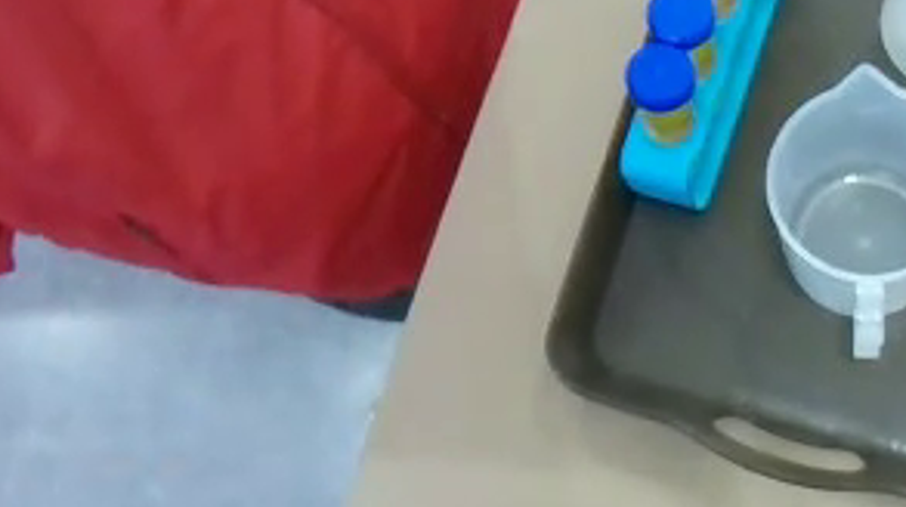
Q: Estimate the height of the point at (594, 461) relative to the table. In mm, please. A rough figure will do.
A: 0
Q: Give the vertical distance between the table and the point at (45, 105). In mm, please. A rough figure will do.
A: 221
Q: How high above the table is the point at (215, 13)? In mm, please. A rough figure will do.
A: 165
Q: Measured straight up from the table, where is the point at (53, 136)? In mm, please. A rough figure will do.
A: 208
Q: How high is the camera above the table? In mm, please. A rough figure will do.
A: 619
